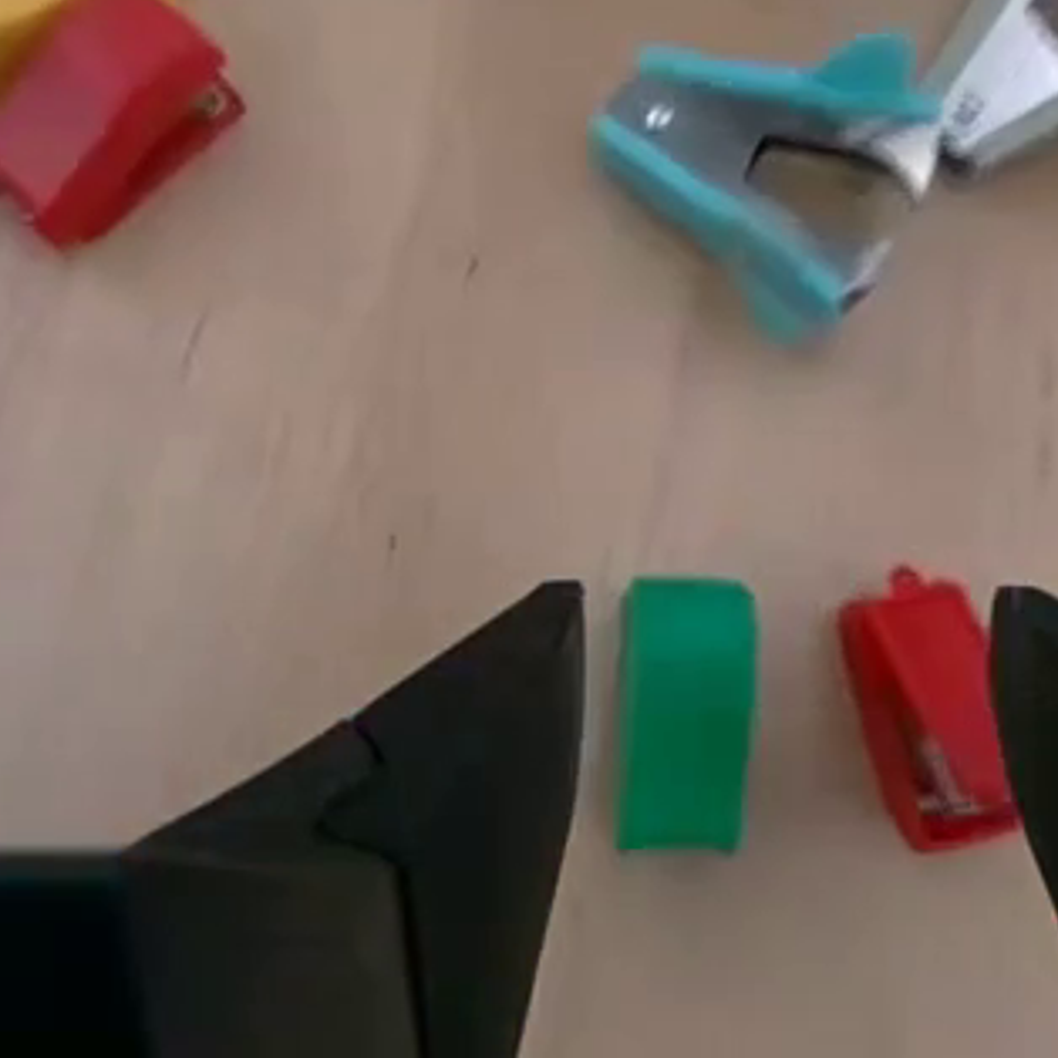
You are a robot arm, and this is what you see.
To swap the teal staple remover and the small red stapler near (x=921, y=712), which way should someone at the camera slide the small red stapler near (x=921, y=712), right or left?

left

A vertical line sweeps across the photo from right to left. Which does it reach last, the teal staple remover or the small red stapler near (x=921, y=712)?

the teal staple remover

